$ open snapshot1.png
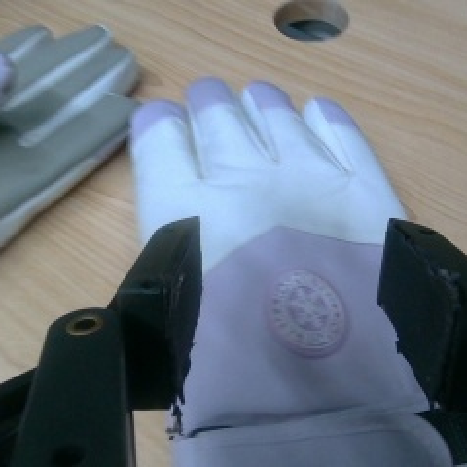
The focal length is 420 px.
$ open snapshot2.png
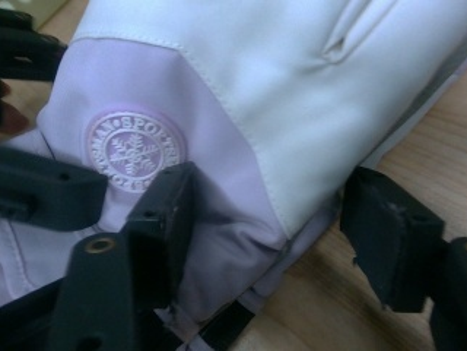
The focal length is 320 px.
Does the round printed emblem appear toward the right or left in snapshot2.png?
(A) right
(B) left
(B)
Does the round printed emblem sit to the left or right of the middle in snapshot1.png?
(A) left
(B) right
(B)
